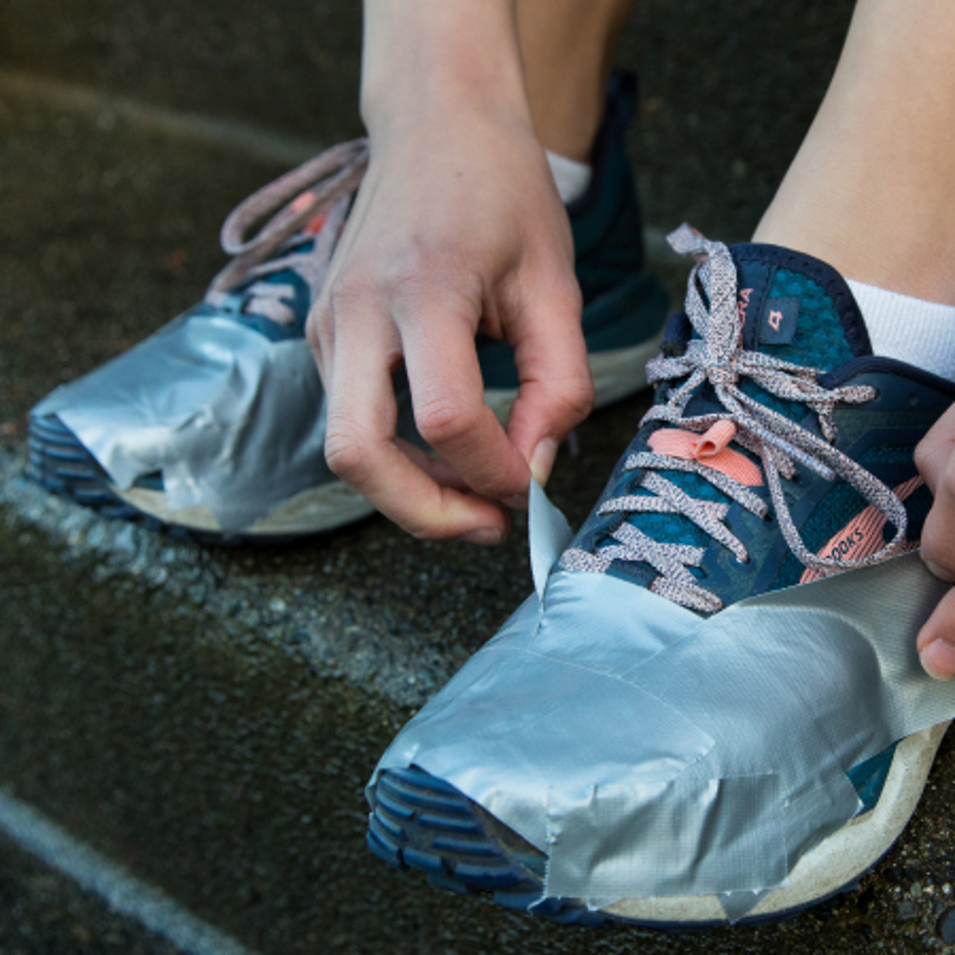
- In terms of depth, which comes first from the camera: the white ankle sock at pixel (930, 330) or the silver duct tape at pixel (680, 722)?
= silver duct tape
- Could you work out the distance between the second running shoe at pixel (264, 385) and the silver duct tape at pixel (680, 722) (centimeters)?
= 25.9
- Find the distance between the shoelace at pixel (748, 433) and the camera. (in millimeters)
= 487
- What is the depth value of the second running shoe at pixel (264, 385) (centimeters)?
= 59.4
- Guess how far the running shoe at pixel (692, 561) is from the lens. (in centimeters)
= 46.5
